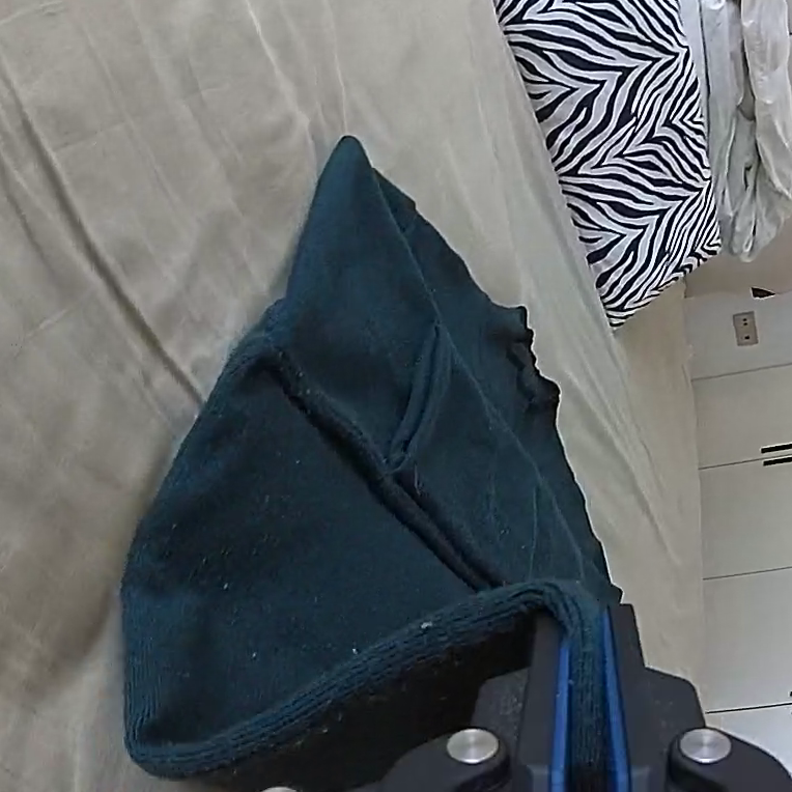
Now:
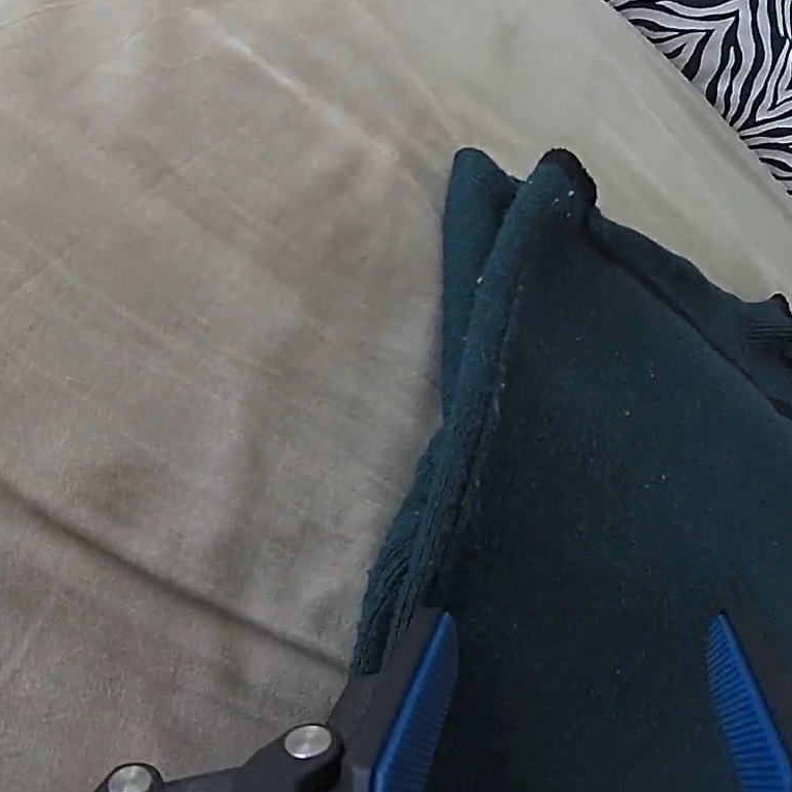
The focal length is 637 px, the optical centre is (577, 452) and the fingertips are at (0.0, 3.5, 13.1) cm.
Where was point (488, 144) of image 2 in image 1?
[364, 136]
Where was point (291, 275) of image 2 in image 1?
[236, 181]
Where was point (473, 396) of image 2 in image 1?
[304, 286]
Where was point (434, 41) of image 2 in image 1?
[362, 44]
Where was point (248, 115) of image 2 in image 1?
[245, 70]
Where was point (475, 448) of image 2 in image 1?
[296, 314]
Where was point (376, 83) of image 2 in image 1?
[316, 68]
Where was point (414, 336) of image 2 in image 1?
[282, 241]
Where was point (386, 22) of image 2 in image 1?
[338, 20]
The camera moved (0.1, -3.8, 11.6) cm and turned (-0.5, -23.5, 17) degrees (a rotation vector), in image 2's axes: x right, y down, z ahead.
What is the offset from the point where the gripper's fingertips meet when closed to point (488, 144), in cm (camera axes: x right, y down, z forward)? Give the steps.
Same point in image 1: (364, 136)
Lens distortion: too large to triangulate
Estimated depth ≈ 23.6 cm
Right of the camera ≈ -3.6 cm
Down from the camera ≈ -12.6 cm
From the fingertips = (right, down, depth) - fingertips = (-3.6, -12.6, 23.6) - (0.0, 3.5, 13.1) = (-3.6, -16.1, 10.5) cm
If I closed now, would that point be between the fingertips? no
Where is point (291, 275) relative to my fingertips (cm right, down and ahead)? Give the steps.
Same point in image 1: (236, 181)
Lens distortion: too large to triangulate
Estimated depth ≈ 14.1 cm
Right of the camera ≈ -7.0 cm
Down from the camera ≈ -4.4 cm
From the fingertips = (right, down, depth) - fingertips = (-7.0, -4.4, 14.1) - (0.0, 3.5, 13.1) = (-7.0, -7.9, 1.0) cm
If I closed now, would that point be between the fingertips? no
